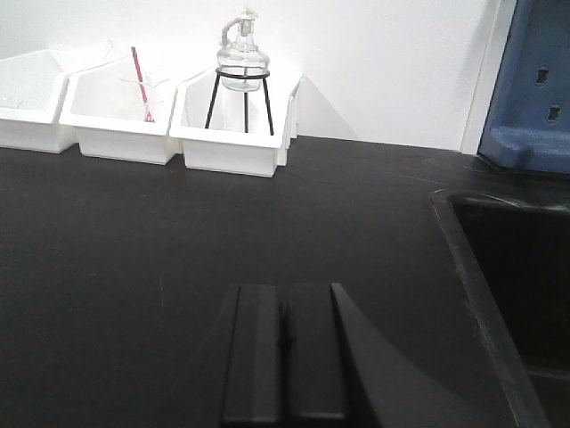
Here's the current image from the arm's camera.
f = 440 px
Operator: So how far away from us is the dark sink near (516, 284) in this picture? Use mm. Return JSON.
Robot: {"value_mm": 611}
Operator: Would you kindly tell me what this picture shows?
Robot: A black countertop with a sink set into it on the right, white bins and a glass vessel on a black three-legged stand along the back, and dark gripper fingers at the bottom edge.
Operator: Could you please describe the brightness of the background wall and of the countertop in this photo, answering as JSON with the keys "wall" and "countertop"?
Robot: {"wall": "bright", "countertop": "dark"}
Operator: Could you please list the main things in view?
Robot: White bins, glass vessel, black tripod stand, red stick-like object, blue plastic object, sink, black countertop, gripper
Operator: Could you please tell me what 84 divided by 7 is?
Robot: It's 12.
